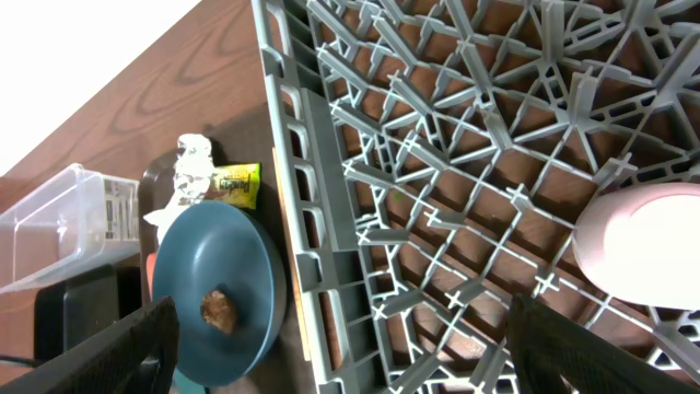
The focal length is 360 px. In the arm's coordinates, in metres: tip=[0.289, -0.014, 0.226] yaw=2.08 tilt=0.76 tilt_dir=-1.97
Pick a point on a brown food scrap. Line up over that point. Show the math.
Brown food scrap: at (217, 308)
Going straight down, the gripper lands at: (487, 273)
Gap right in the image ≈ -0.298 m
Gap up in the image ≈ -0.052 m
Image right, in the arm's axes = (cos(yaw), sin(yaw)) = (cos(2.08), sin(2.08)) = (-0.487, 0.873)
Image up, in the arm's axes = (-sin(yaw), cos(yaw)) = (-0.873, -0.487)
Move = gap right * image right + gap up * image up = -0.298 * (-0.487, 0.873) + (-0.052) * (-0.873, -0.487) = (0.191, -0.235) m
New position = tip + move = (0.289, -0.014) + (0.191, -0.235) = (0.480, -0.249) m
Distance to move = sqrt(0.191^2 + (-0.235)^2) = 0.303 m
Lined up before moving (within 0.02 m)? 0.303 >= 0.02, so no
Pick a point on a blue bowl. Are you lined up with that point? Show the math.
Blue bowl: at (217, 252)
Going straight down, the gripper lands at: (487, 273)
Gap right in the image ≈ -0.325 m
Gap up in the image ≈ 0.012 m
Image right, in the arm's axes = (cos(yaw), sin(yaw)) = (cos(2.08), sin(2.08)) = (-0.487, 0.873)
Image up, in the arm's axes = (-sin(yaw), cos(yaw)) = (-0.873, -0.487)
Move = gap right * image right + gap up * image up = -0.325 * (-0.487, 0.873) + 0.012 * (-0.873, -0.487) = (0.148, -0.290) m
New position = tip + move = (0.289, -0.014) + (0.148, -0.290) = (0.437, -0.304) m
Distance to move = sqrt(0.148^2 + (-0.290)^2) = 0.326 m
Lined up (within 0.02 m)? 0.326 >= 0.02, so no
